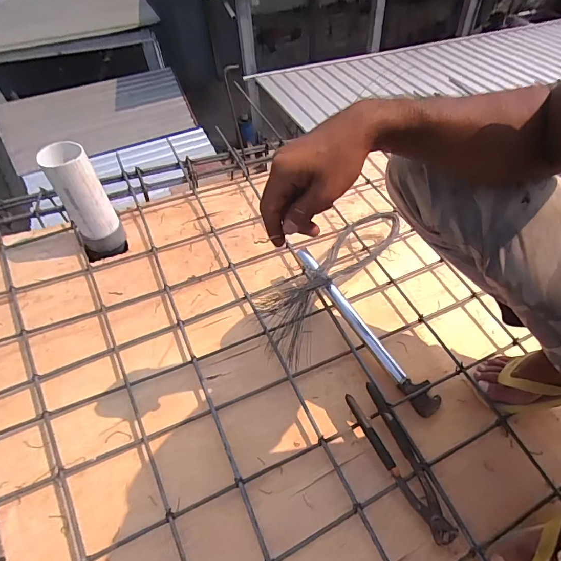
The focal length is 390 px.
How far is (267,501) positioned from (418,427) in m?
0.25

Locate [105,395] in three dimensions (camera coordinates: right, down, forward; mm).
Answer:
(-279, 186, 651)

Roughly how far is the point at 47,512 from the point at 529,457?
696 millimetres

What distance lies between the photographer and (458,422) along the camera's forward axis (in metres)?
0.59

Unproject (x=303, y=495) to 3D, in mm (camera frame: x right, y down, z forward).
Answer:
(34, 303, 536)

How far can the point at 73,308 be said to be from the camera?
77.4 cm

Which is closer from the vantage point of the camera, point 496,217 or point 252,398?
point 496,217

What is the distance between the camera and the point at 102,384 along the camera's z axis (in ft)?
2.18

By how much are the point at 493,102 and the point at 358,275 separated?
0.47 metres

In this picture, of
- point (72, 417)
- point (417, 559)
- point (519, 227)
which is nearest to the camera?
point (519, 227)

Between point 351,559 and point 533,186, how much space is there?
506 mm

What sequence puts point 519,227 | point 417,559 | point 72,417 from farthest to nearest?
1. point 72,417
2. point 417,559
3. point 519,227

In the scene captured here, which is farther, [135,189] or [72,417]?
[135,189]

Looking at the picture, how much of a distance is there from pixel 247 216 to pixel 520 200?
0.64 metres

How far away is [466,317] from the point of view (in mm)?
717

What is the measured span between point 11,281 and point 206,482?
57.5 centimetres

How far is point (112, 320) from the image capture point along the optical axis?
75.0 cm

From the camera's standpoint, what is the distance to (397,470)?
529 millimetres

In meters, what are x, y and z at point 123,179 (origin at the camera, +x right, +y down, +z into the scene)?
(-0.383, -0.248, 1.007)

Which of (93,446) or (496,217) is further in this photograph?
(93,446)

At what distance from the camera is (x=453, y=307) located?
2.382ft

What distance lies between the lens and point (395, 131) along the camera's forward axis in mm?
350

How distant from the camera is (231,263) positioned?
2.668 feet
